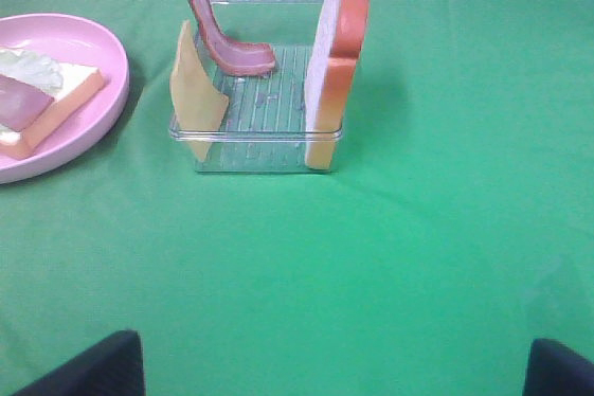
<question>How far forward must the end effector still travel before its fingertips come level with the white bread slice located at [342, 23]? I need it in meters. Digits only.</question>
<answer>0.267</answer>
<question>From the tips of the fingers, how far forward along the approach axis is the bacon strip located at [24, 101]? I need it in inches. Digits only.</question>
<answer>13.8</answer>
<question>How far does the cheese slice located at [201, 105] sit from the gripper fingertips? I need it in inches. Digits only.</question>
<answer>14.3</answer>
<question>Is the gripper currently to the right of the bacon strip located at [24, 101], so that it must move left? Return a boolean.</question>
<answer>True</answer>
